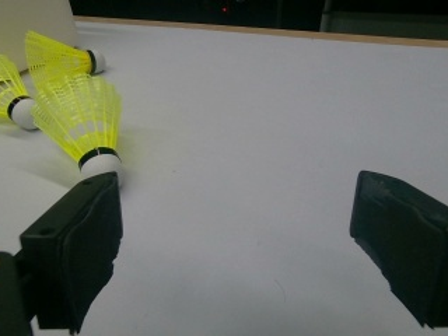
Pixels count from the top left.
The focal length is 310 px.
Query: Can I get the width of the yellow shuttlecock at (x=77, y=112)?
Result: About 52 millimeters across.
